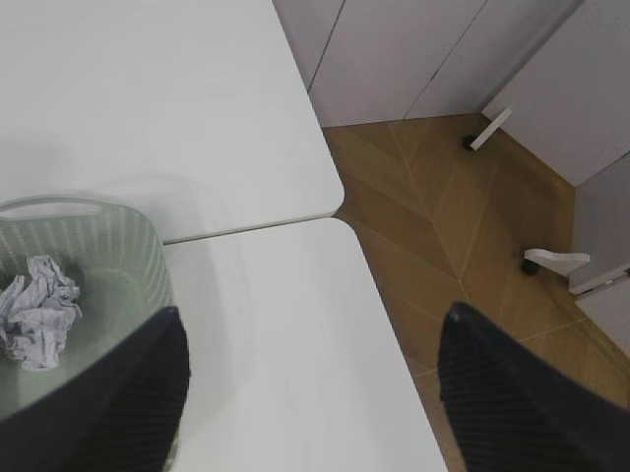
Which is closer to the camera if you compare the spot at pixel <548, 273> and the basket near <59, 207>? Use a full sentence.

Of the two, the spot at pixel <548, 273> and the basket near <59, 207>, the one nearest the camera is the basket near <59, 207>.

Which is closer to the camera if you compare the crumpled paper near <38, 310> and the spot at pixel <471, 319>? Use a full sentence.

Of the two, the crumpled paper near <38, 310> and the spot at pixel <471, 319>, the one nearest the camera is the spot at pixel <471, 319>.

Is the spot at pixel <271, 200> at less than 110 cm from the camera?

Yep.

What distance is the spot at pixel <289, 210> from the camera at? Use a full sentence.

In camera coordinates, the spot at pixel <289, 210> has a depth of 51.7 cm.

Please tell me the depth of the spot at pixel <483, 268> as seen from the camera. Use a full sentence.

Relative to the camera, the spot at pixel <483, 268> sits at a depth of 139.9 cm.

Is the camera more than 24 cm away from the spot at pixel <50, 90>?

Yep.

